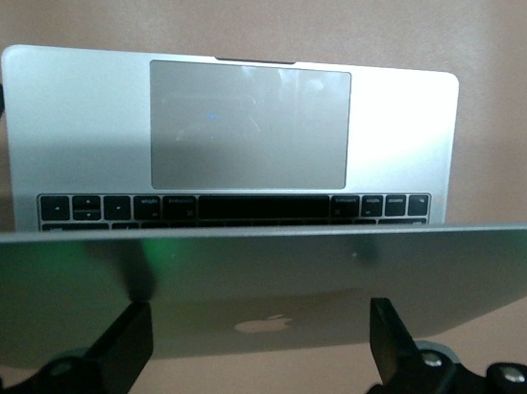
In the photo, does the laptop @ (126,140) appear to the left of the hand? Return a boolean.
true
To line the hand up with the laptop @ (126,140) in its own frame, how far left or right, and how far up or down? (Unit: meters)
Move 0.093 m to the left and 0.073 m up.
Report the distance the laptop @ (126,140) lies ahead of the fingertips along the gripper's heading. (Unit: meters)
That'd be 0.081 m.
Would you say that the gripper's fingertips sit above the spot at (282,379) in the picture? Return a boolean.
True.
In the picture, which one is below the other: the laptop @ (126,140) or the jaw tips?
The jaw tips appear below the laptop @ (126,140) in the picture.
